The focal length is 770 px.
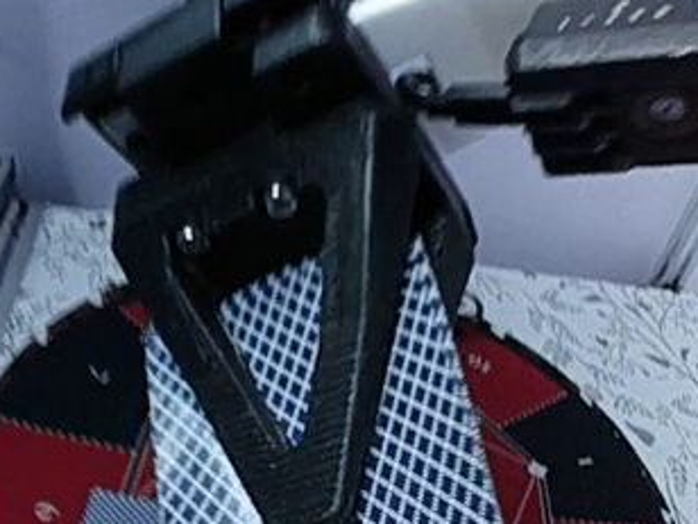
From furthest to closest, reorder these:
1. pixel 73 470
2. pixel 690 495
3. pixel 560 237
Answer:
pixel 560 237 → pixel 690 495 → pixel 73 470

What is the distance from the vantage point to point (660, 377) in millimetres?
668

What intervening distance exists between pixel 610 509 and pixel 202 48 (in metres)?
0.480

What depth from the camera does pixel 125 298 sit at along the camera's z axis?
22.27 inches

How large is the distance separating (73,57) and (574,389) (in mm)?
516

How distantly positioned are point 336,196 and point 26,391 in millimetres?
395

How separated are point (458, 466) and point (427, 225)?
0.207ft

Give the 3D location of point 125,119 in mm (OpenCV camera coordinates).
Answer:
(-48, -31, 161)

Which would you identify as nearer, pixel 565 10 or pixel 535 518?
pixel 565 10

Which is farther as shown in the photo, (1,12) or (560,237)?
(560,237)

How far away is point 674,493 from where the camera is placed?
0.546m

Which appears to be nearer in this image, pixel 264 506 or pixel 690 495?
pixel 264 506

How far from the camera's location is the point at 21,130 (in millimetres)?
666

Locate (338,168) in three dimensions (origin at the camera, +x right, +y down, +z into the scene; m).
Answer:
(-0.002, -0.017, 0.144)

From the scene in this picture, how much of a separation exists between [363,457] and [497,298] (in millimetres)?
595

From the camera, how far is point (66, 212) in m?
0.638

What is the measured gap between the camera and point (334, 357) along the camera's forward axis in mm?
133

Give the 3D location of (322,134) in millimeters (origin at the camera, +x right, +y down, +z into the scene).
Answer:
(-5, -24, 148)

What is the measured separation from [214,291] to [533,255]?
711mm

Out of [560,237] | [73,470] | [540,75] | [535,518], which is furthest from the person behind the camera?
[560,237]

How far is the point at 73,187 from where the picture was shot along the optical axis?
70.9cm

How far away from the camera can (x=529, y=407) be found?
58.9 cm

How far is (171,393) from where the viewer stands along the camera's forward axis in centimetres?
15.1
